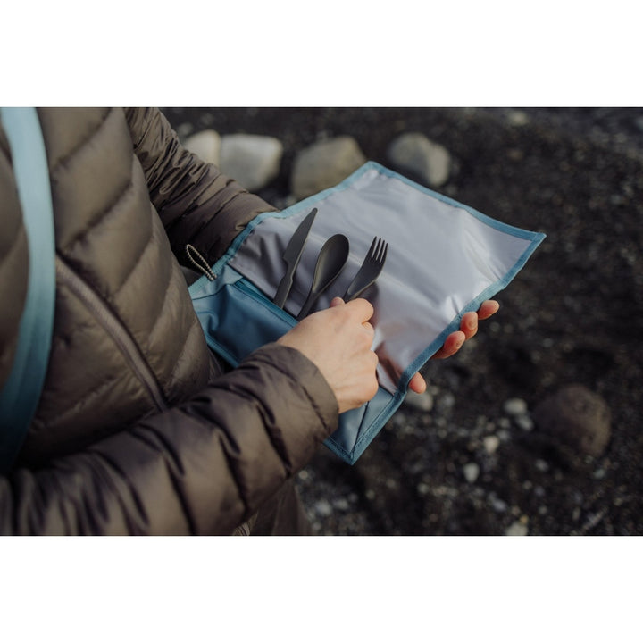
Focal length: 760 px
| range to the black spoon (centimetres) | 82.1 |
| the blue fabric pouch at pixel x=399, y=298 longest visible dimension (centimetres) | 38.8 |
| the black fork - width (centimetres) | 2.1 |
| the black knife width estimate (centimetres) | 1.8 |
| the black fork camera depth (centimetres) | 81.0 |
